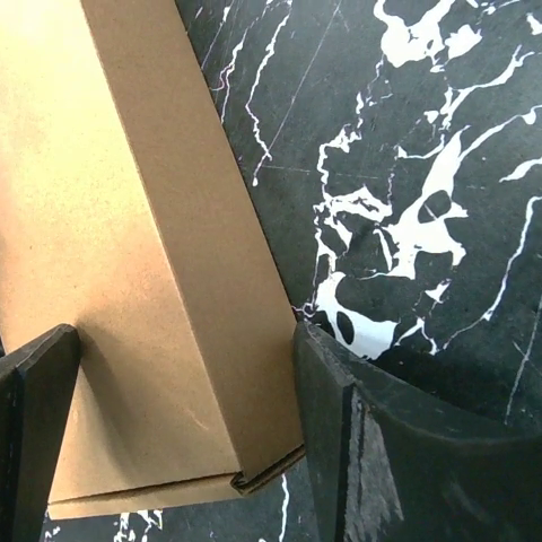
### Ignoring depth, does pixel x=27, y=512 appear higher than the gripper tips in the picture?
no

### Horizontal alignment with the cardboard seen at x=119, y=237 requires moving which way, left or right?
left

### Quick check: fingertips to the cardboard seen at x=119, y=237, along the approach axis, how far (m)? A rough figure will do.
about 0.01 meters

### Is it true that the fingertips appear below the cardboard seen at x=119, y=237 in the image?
yes

